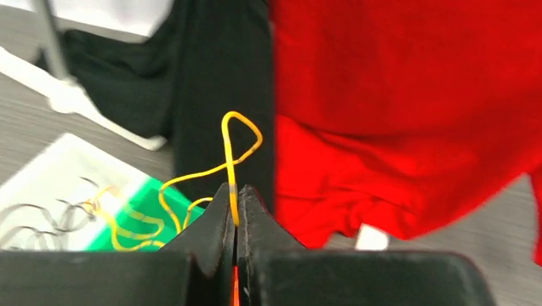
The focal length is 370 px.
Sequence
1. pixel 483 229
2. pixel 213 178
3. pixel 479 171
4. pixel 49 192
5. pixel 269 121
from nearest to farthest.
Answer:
pixel 269 121 → pixel 213 178 → pixel 479 171 → pixel 49 192 → pixel 483 229

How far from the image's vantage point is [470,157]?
38.3 centimetres

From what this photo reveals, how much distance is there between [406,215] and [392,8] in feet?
0.723

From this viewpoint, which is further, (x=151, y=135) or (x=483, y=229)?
(x=483, y=229)

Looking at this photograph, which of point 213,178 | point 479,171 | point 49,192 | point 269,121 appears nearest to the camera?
point 269,121

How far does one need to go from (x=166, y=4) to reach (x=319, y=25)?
33.1 cm

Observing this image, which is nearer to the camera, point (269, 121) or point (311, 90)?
point (269, 121)

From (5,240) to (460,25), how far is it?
1.630 feet

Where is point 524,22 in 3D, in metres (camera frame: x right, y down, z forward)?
(0.193, -0.100, 0.293)

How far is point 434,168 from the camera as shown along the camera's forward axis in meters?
0.423

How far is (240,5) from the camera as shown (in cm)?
19.0

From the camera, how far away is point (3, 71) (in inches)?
22.06

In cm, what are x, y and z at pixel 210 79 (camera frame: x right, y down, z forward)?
(-3.6, -4.3, 21.4)

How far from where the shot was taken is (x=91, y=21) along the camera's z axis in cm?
69.4

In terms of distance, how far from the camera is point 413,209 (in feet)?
1.422

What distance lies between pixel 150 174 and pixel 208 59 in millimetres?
310

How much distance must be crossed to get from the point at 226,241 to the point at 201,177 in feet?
0.645

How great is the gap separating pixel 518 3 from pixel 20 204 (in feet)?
1.619

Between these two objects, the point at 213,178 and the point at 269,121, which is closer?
the point at 269,121

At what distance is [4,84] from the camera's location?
0.557 meters

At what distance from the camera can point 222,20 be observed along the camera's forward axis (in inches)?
7.62

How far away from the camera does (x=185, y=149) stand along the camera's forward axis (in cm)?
26.3

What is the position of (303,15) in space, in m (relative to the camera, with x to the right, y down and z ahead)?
(0.038, -0.164, 0.438)
